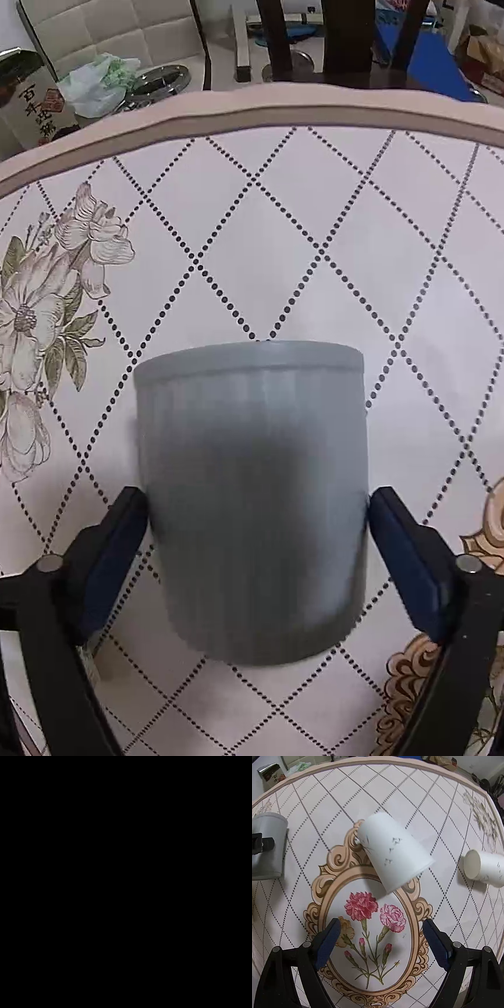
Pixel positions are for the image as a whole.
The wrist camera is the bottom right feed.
Q1. I want to know how far the white paper cup at x=395, y=853 is from the camera. Measure in centimeters.
A1. 11.5

Q2. Find the depth of point x=406, y=862. Measure in centimeters.
A2. 11.1

Q3. So how far away from us is point x=373, y=943 in this picture in centimeters?
A3. 17.1

Q4. Which lies at a shorter distance from the camera: point x=360, y=826 or point x=356, y=958?
A4. point x=360, y=826

